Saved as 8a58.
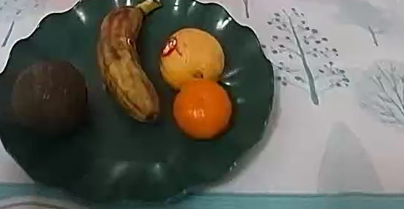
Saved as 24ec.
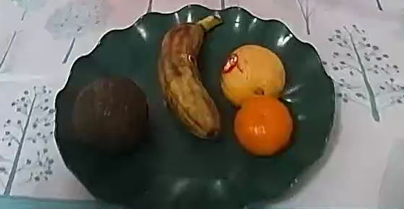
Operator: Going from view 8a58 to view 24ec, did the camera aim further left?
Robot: Yes.
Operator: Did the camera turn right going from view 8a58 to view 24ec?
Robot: No.
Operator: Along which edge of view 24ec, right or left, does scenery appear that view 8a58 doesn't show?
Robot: Left.
